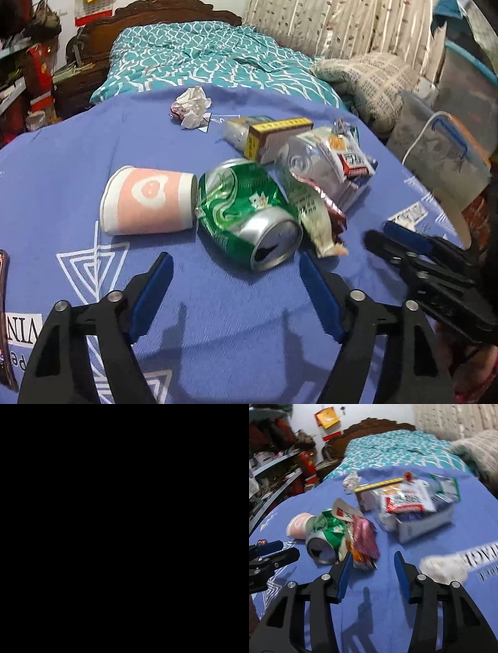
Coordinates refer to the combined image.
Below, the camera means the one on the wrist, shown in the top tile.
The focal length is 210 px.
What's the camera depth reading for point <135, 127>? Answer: around 31.4 cm
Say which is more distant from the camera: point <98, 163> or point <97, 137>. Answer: point <97, 137>
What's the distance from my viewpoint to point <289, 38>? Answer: around 139.8 cm
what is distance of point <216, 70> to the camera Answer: around 72.4 cm
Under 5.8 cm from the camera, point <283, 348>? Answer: no
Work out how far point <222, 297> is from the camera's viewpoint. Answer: around 15.9 cm
